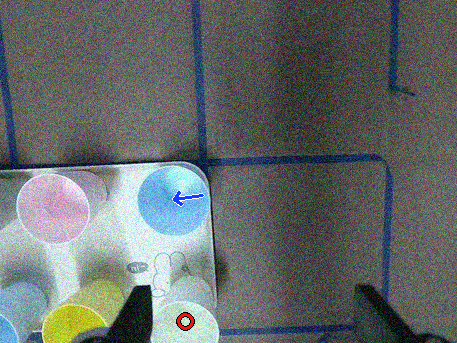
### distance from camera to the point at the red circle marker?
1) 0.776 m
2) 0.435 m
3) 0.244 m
2

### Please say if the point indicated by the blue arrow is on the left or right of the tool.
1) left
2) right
1

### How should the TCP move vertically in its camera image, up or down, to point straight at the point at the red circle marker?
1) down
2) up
1

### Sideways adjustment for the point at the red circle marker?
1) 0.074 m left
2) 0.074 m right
1

